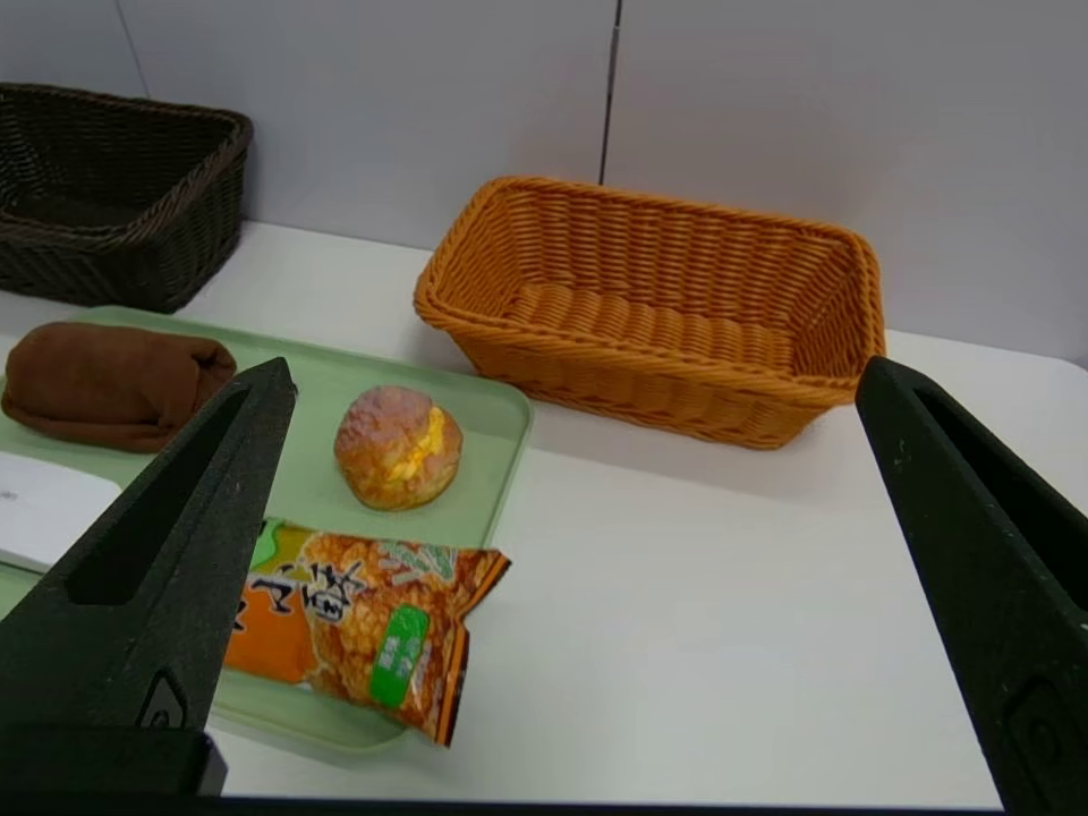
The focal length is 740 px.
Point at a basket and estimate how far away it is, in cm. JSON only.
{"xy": [677, 315], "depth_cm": 58.9}
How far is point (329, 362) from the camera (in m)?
0.55
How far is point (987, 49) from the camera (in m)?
0.44
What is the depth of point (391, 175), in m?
0.62
